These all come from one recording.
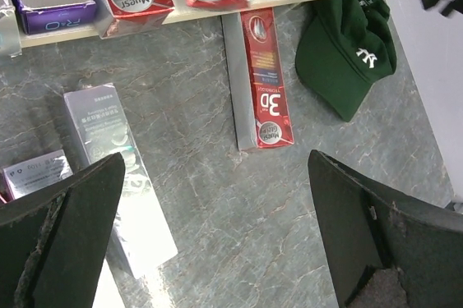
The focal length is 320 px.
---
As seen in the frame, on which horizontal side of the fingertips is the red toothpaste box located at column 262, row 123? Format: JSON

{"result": "right"}

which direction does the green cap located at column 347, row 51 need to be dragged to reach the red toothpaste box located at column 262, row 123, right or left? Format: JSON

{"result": "left"}

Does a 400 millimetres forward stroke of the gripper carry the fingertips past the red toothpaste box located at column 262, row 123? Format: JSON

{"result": true}

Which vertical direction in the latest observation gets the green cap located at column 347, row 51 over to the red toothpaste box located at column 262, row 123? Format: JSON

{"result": "down"}

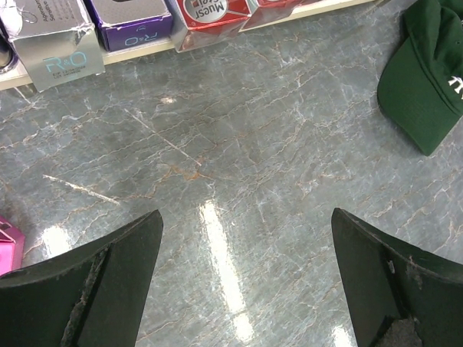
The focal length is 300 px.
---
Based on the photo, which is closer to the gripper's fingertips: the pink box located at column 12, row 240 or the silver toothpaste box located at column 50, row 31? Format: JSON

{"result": "silver toothpaste box"}

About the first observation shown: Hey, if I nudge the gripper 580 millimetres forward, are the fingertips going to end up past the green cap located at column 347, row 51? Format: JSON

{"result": true}

